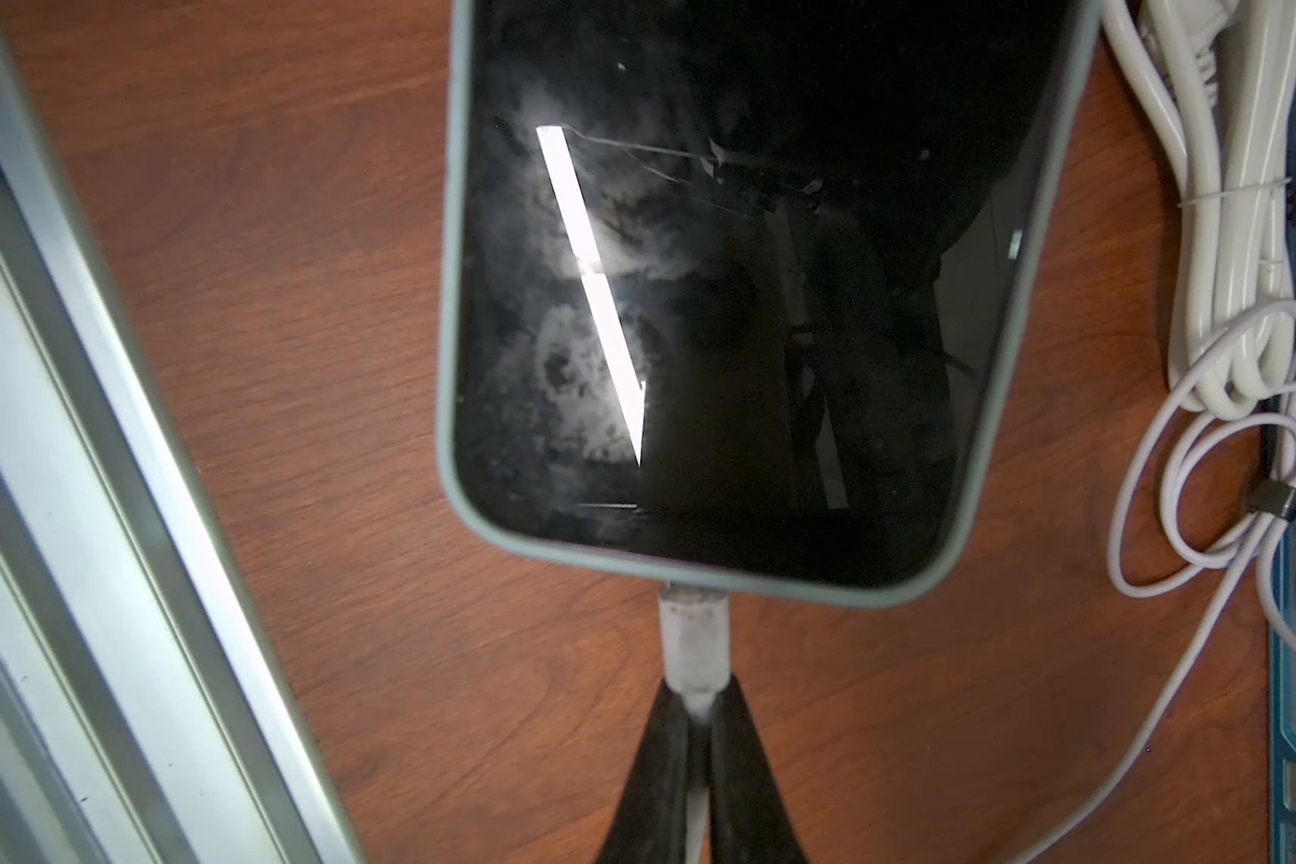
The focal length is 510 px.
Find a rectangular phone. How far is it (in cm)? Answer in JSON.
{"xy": [754, 165], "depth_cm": 6.4}
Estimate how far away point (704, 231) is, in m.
0.066
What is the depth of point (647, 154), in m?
0.064
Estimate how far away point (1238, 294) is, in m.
0.182
